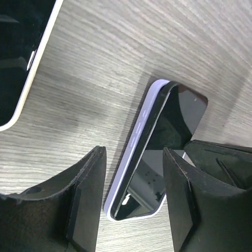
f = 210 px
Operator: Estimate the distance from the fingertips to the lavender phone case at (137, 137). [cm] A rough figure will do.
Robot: 4 cm.
